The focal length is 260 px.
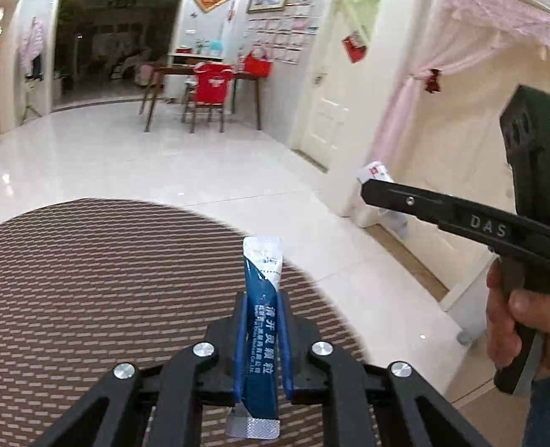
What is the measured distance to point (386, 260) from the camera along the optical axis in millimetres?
1610

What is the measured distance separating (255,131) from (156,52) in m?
2.912

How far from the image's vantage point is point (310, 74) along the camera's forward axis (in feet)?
7.862

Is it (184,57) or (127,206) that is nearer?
(127,206)

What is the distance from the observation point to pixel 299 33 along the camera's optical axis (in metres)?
2.330

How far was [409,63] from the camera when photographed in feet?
4.030

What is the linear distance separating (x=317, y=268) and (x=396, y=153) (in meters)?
0.929

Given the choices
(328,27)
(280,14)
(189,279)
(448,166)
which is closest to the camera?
(189,279)

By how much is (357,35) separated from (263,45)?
1.486 m

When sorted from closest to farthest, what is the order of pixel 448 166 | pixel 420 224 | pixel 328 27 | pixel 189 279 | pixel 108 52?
1. pixel 189 279
2. pixel 448 166
3. pixel 420 224
4. pixel 328 27
5. pixel 108 52

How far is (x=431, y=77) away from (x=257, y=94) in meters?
2.308

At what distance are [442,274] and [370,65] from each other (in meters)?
1.528

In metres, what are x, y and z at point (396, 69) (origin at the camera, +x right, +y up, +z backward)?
(0.766, 0.956, -1.267)

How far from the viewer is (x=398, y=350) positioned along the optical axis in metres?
1.039

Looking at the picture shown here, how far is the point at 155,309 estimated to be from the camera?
0.211 metres

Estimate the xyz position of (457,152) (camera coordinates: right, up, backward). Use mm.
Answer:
(1204, 476, -1344)

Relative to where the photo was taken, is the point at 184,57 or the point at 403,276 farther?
the point at 184,57

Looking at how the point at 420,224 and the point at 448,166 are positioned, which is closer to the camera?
the point at 448,166

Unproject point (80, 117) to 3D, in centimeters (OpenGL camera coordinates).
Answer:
(-266.8, 153.0, -261.6)

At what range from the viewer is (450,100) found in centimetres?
127.2

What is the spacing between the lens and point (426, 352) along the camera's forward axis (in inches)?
41.32

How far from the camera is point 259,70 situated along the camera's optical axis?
283.4cm

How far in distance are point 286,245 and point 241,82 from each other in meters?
2.911
